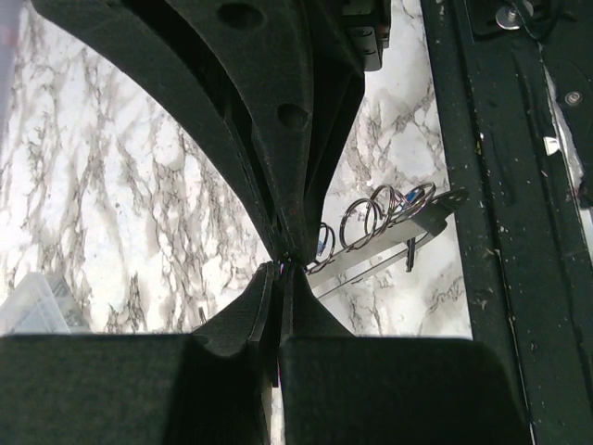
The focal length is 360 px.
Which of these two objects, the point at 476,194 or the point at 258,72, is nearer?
the point at 258,72

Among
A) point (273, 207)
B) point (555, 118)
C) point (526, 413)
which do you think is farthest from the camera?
point (555, 118)

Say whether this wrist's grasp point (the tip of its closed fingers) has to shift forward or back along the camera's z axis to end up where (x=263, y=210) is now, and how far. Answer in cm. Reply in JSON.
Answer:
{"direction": "back", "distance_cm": 2.1}

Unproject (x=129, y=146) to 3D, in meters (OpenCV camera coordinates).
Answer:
(-0.238, -0.113, 0.505)

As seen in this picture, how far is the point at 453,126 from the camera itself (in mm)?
347

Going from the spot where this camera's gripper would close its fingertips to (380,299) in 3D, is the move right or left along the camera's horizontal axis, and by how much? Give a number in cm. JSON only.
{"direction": "right", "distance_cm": 8.2}

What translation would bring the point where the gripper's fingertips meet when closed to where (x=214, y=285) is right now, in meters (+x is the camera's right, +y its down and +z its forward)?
(-0.089, 0.046, 0.260)

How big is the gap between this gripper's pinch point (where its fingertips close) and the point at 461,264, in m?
0.229

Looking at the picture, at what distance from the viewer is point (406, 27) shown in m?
0.379

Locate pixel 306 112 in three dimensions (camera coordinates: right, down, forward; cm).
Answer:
(0.2, -2.9, 9.2)

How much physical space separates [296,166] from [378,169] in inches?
10.52

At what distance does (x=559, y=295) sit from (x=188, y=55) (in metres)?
0.323

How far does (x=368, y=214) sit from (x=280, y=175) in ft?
0.800

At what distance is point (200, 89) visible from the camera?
0.087 m

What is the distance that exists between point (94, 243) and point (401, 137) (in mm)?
422

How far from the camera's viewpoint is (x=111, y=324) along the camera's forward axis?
1.499 feet

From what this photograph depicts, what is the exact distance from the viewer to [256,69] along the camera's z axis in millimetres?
77

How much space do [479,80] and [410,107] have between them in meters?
0.066

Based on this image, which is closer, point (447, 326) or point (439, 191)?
point (447, 326)

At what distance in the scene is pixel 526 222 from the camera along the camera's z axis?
30.5 centimetres

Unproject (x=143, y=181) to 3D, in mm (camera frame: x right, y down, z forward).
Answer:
(-208, -61, 482)

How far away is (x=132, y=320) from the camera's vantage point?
1.459ft

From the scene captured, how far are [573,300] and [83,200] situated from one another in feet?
1.923

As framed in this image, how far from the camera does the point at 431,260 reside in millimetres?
327

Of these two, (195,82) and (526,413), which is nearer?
(195,82)

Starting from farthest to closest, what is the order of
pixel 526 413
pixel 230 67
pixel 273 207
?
pixel 526 413
pixel 273 207
pixel 230 67

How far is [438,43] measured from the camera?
1.200ft
